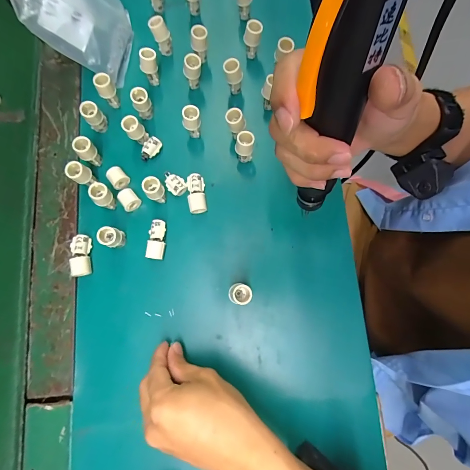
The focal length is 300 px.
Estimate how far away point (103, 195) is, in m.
0.32
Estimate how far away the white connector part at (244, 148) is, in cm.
33.7
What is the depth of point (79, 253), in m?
0.32
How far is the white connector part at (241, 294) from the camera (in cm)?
30.7
